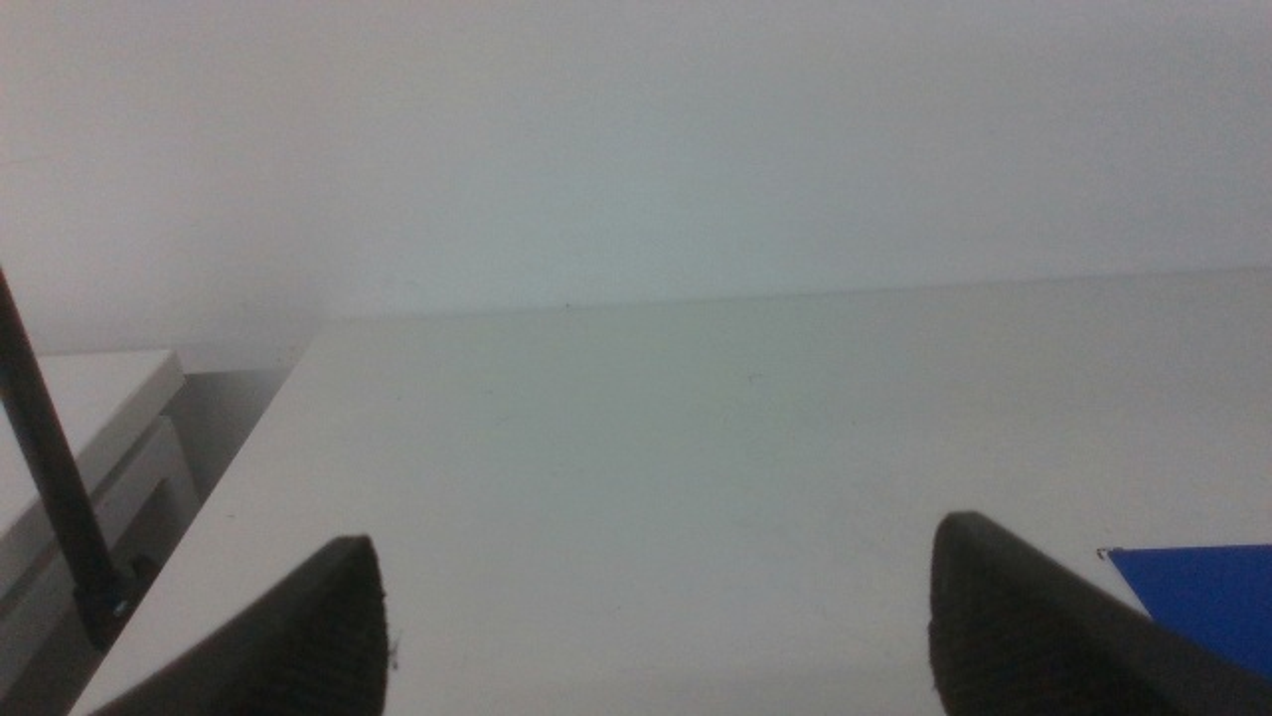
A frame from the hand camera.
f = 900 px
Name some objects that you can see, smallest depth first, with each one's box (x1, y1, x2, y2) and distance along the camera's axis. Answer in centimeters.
- blue flat sheet: [1109, 545, 1272, 680]; 35.4 cm
- black pole: [0, 268, 145, 648]; 44.3 cm

